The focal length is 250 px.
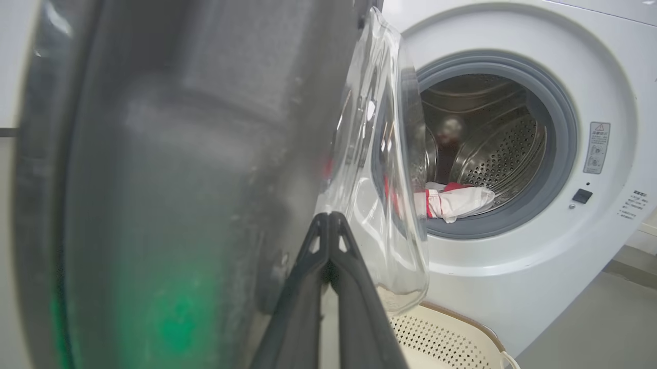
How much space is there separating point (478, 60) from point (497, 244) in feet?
1.140

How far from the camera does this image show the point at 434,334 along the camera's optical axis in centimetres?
58.1

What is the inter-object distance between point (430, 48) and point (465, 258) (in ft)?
1.371

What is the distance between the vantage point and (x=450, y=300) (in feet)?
1.820

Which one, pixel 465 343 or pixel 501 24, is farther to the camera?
pixel 465 343

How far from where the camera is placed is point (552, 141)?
40.0 cm

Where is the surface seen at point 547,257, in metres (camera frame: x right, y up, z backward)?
(0.405, -0.145, -0.446)

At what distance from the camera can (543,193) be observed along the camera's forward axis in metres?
0.424

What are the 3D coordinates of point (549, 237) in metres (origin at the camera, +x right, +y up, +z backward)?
(0.407, -0.107, -0.445)

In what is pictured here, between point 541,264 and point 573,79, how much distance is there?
0.324 meters

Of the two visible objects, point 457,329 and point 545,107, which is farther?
point 457,329

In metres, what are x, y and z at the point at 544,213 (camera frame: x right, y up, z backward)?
(0.391, -0.063, -0.438)

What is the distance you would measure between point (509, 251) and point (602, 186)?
0.611 ft

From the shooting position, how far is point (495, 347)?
0.508 m

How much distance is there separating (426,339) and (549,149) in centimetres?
49.0

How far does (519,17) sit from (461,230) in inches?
14.74

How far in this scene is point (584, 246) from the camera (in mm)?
413

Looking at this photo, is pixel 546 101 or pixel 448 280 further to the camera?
pixel 448 280

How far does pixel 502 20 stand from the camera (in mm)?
352

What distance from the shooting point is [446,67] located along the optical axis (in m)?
0.407

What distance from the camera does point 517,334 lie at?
523 mm
